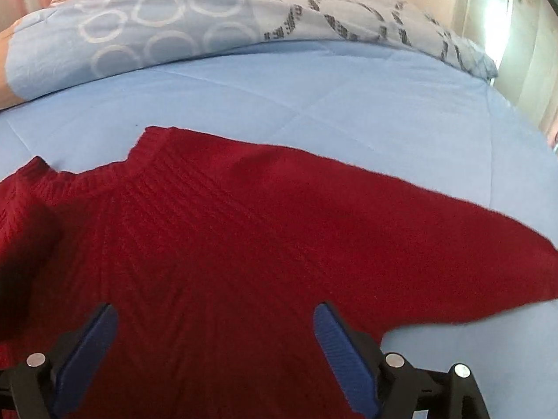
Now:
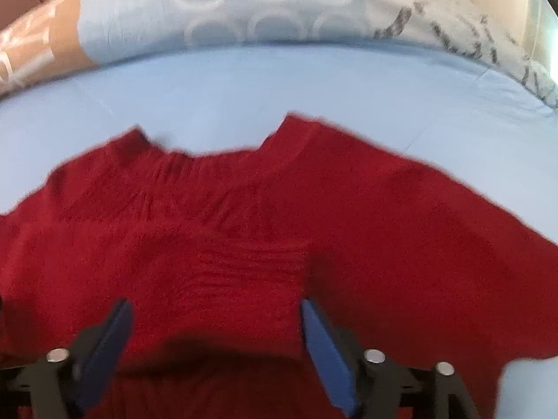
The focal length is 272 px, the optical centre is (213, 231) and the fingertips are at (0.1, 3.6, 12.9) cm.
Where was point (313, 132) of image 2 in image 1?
[166, 138]
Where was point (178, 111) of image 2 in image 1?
[74, 138]
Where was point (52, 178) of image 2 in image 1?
out of view
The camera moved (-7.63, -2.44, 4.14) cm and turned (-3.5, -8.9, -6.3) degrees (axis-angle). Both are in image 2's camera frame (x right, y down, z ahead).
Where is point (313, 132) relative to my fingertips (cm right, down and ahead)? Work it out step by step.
Same point in image 1: (166, 138)
Lens distortion: too large to triangulate
Depth by eye ≈ 19.7 cm
Right of the camera ≈ 8.1 cm
Down from the camera ≈ -7.9 cm
From the fingertips = (right, down, depth) - fingertips = (8.1, -7.9, 19.7) - (0.1, 3.6, 12.9) = (8.0, -11.5, 6.8) cm
Between the fingers? no
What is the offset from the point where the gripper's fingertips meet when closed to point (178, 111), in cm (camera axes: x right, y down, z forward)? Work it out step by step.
Same point in image 1: (74, 138)
Lens distortion: too large to triangulate
Depth by eye ≈ 27.4 cm
Right of the camera ≈ -3.7 cm
Down from the camera ≈ -13.0 cm
From the fingertips = (right, down, depth) - fingertips = (-3.7, -13.0, 27.4) - (0.1, 3.6, 12.9) = (-3.8, -16.6, 14.5) cm
Between the fingers? no
